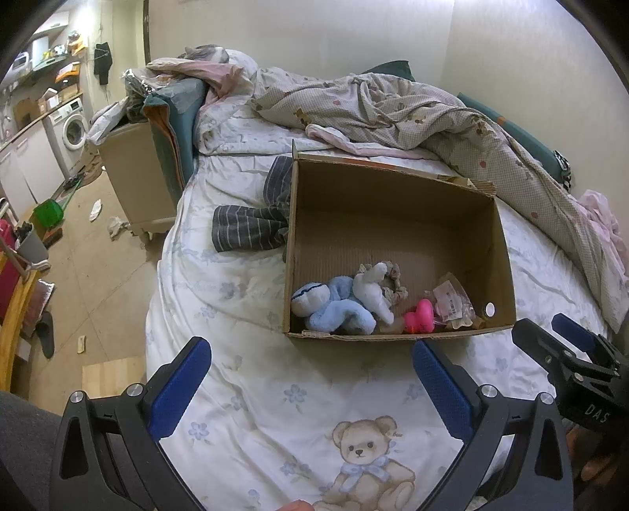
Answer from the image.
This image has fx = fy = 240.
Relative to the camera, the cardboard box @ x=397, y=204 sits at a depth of 32 centimetres.
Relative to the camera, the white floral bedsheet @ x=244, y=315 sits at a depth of 29 centimetres.
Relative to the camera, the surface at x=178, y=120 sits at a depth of 39 centimetres.
